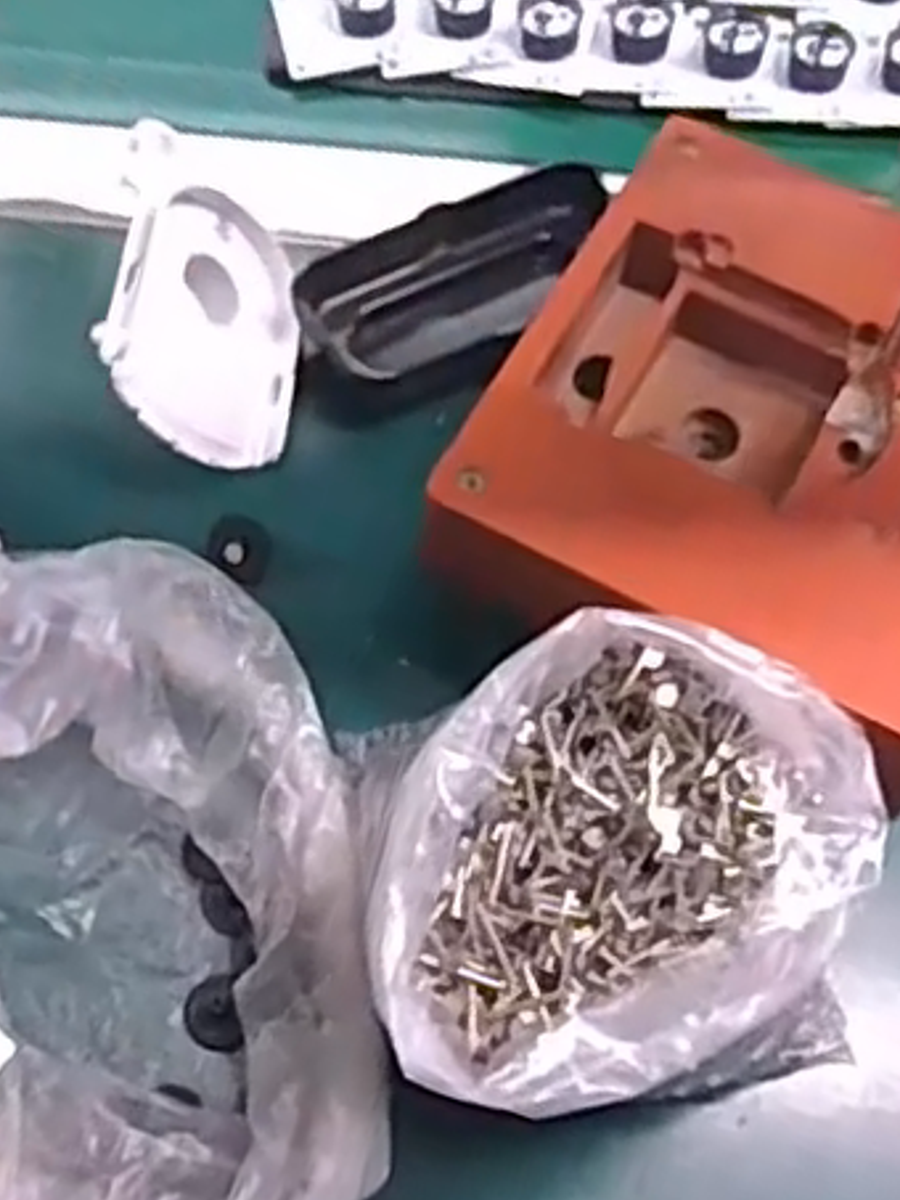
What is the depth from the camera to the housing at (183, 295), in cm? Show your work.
Edge pixels: (141, 122), (262, 467)
Real span parallel to the image plane ≈ 11.4 cm
Apparent span = √((262 - 141)² + (467 - 122)²) = 366 px
Focal length ≈ 1500 px
Distance = focal length · real span / apparent span = 1500 · 11.4 / 366 = 46.7 cm
